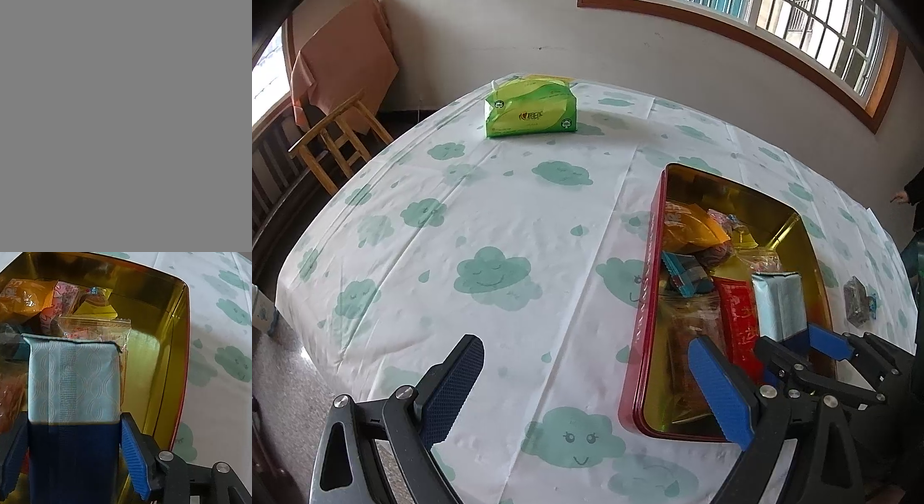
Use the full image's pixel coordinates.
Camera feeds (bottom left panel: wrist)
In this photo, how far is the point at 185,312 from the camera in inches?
6.55

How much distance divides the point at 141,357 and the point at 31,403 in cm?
11.8

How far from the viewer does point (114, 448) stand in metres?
0.107

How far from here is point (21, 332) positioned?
0.152 metres

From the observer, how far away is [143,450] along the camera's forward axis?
0.087 metres

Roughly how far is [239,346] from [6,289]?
0.892 ft

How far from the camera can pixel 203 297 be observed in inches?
10.11

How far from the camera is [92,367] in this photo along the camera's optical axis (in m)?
0.111

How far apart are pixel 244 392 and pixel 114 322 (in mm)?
162

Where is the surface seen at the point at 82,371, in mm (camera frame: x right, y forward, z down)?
(-24, 109, -3)

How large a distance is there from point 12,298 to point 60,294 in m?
0.045

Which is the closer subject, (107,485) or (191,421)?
(107,485)

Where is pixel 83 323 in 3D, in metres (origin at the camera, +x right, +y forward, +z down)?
(-0.033, 0.155, -0.043)

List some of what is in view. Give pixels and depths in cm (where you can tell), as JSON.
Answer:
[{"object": "tin", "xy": [172, 325]}, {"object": "table", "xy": [213, 263], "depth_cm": 31.6}]

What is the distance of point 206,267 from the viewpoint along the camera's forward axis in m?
0.301

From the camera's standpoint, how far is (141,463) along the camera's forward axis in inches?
3.16

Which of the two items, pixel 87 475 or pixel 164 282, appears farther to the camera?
pixel 164 282

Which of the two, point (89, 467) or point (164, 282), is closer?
point (89, 467)
